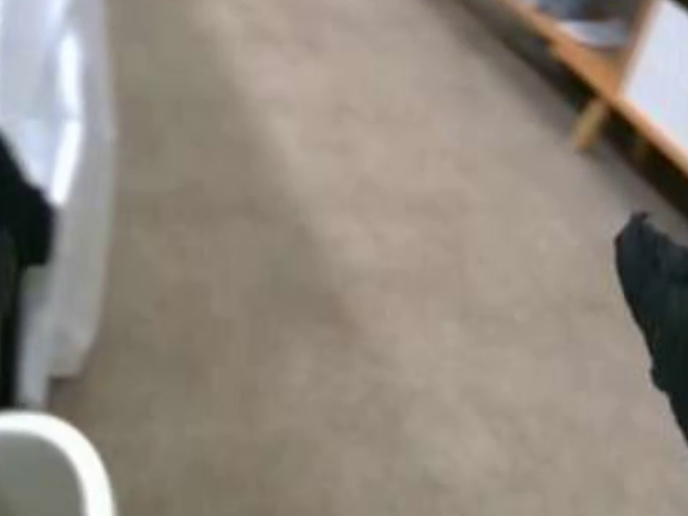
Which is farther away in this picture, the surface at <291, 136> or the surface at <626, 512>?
The surface at <291, 136>.
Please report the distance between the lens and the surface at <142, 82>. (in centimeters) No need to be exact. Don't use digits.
One hundred forty-six centimetres.
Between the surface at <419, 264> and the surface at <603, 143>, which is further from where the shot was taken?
The surface at <603, 143>.
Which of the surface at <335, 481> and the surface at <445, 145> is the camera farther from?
The surface at <445, 145>.
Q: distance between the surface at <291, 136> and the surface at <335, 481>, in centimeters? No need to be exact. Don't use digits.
Seventy centimetres.
